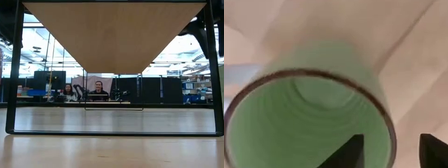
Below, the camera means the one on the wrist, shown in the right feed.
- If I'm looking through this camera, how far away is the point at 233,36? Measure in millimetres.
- 225 millimetres.
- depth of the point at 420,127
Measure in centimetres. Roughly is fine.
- 25 centimetres.
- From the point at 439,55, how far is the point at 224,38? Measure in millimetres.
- 176 millimetres.
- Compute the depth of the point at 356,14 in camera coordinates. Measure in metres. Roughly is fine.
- 0.21 metres.
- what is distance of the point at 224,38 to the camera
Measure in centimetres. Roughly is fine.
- 23 centimetres.
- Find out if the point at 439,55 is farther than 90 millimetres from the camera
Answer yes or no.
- Yes.
